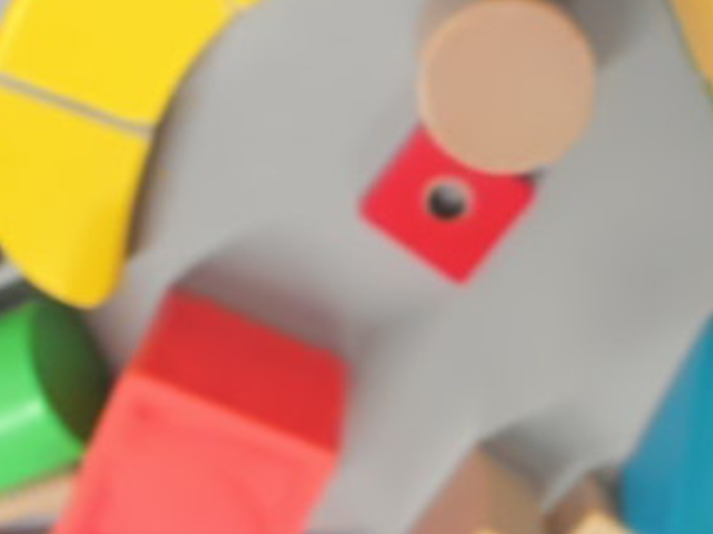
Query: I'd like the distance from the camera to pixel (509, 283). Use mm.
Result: 349 millimetres
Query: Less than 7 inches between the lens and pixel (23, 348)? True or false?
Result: false
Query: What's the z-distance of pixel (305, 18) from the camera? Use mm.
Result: 324 millimetres
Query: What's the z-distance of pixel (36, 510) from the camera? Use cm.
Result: 36.7 centimetres
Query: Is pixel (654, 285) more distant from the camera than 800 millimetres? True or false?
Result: false
